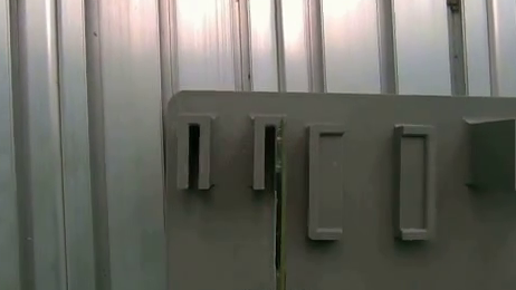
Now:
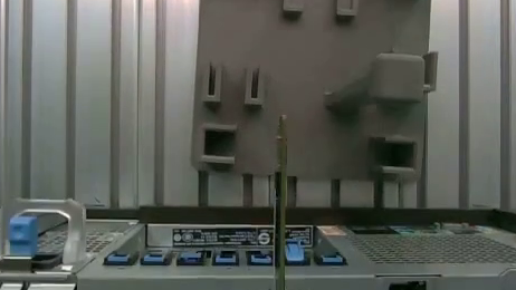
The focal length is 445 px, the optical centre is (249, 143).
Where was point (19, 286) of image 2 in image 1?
out of view
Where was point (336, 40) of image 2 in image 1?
[398, 273]
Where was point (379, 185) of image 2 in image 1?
out of view
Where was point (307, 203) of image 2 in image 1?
out of view
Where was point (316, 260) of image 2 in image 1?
out of view
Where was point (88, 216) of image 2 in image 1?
out of view
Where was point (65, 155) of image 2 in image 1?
out of view
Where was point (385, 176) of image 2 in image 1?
out of view
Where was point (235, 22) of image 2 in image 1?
[225, 255]
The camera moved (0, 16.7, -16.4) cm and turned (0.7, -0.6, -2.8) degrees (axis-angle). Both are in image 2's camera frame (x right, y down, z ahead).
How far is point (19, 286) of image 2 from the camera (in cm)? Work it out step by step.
Same point in image 1: out of view, so can't triangulate
Depth ≈ 22.7 cm
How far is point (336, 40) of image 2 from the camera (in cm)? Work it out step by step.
Same point in image 1: (398, 273)
Lens distortion: small
With the camera's turn undone = (398, 273) rotated by (-0.7, 0.6, 2.8) degrees = (397, 287)
Shift in y = 287 - 40 = 247 px
Pixels from centre = 287 - 143 = 144 px
Depth = (focal length · move down - pixels from centre · move ahead) / shift = (445 · 16.7 - 144 · (-16.4)) / 247 = (7431.5 - (-2361.6)) / 247 = 9793.1 / 247 = 39.6 cm
